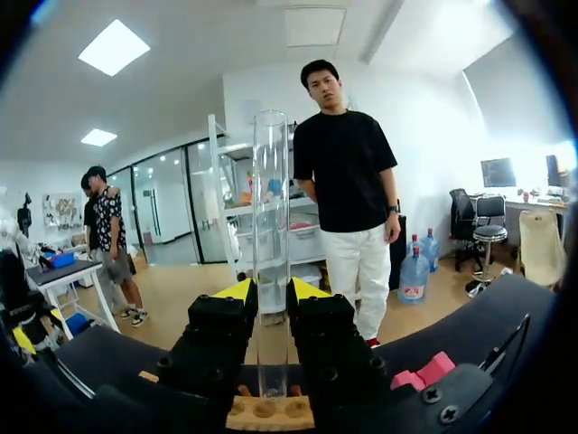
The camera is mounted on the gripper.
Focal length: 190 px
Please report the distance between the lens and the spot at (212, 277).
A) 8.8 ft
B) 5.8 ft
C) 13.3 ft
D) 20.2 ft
A
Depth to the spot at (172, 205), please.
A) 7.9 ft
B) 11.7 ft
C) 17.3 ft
B
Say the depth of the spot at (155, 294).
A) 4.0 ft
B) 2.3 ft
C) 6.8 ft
C
